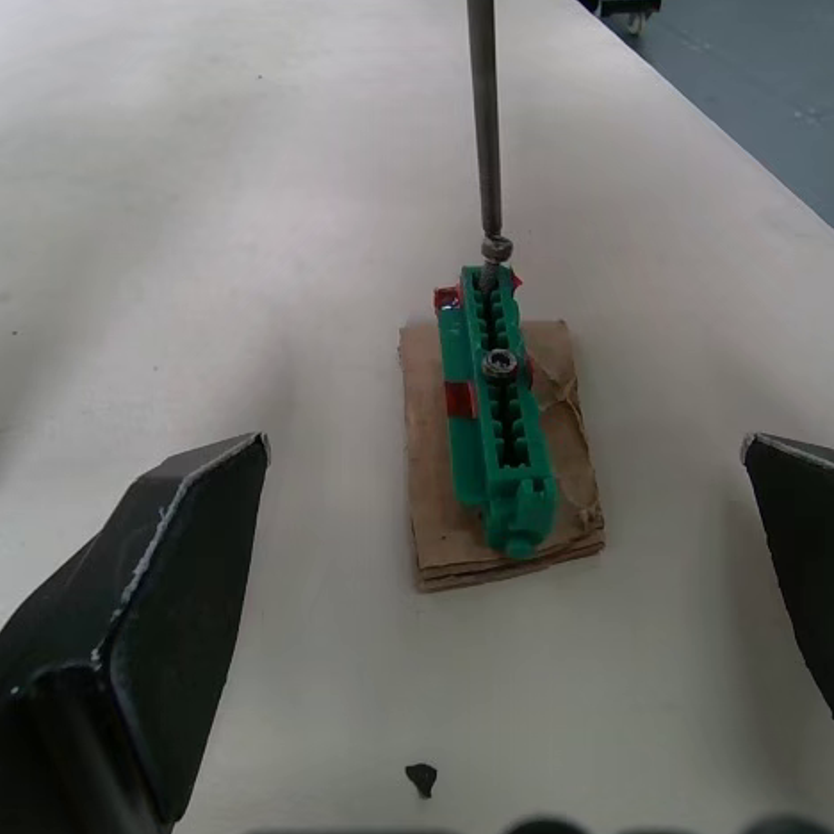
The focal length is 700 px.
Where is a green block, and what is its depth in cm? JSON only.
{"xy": [498, 446], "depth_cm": 9.5}
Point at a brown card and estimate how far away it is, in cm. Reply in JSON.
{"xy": [455, 558], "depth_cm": 9.8}
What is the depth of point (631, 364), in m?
0.12
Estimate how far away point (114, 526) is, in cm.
7.1
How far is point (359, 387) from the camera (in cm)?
12.3
